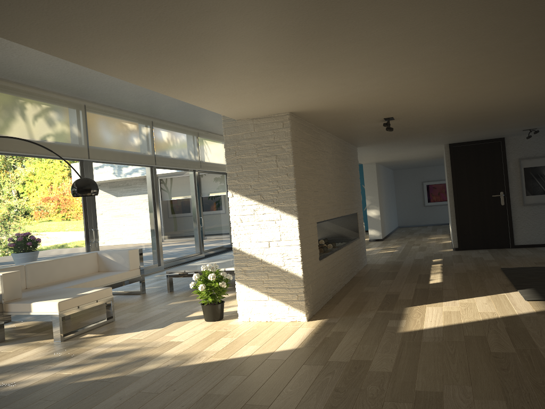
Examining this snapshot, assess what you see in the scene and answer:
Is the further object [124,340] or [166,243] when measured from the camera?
[166,243]

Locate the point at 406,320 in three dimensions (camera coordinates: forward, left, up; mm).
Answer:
(4108, -1170, -1065)

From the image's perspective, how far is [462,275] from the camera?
6.10 metres

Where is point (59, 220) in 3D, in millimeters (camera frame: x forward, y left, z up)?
(7013, 3160, -332)

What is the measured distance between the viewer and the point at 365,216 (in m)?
15.2

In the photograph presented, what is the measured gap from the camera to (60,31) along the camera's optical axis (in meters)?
2.12

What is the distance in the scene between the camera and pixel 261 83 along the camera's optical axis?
3.29 meters

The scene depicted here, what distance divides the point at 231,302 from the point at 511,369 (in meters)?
3.35

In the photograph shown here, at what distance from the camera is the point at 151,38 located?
2.29 m

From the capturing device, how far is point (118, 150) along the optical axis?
8341 mm

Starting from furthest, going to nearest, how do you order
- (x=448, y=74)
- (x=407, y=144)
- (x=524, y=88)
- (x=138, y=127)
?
1. (x=138, y=127)
2. (x=407, y=144)
3. (x=524, y=88)
4. (x=448, y=74)

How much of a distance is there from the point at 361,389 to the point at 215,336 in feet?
5.64

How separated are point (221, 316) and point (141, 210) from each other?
475 centimetres

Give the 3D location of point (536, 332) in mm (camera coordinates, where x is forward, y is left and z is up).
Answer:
(3498, -1958, -990)

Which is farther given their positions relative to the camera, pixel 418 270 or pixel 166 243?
pixel 166 243

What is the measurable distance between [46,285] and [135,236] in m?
3.08

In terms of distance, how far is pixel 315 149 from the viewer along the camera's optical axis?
5.19 meters

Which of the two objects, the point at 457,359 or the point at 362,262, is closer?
the point at 457,359

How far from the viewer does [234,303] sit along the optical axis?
5.48m

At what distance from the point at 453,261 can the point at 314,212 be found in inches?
138

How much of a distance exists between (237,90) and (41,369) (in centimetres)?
258

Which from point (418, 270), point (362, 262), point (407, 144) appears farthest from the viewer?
point (407, 144)

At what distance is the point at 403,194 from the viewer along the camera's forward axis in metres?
15.9
